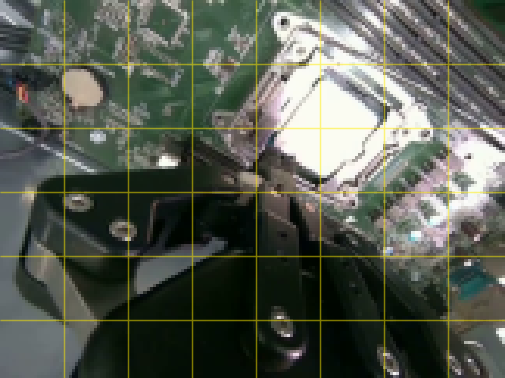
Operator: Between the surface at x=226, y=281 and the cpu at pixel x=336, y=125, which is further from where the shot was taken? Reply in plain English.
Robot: The cpu at pixel x=336, y=125 lies farther out.
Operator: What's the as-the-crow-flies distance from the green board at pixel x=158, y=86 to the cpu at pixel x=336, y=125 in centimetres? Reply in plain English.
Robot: Close to 9.2 cm.
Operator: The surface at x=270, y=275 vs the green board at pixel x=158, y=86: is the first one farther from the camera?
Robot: No
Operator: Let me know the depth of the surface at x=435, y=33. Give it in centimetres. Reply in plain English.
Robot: Approximately 13.9 cm.
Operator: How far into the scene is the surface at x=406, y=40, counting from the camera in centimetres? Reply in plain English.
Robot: Looks like 14.1 cm.
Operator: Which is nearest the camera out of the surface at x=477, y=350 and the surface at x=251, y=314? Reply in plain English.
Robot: The surface at x=251, y=314 is the nearer one.
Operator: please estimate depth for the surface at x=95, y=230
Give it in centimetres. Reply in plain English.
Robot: Depth: 6.6 cm.
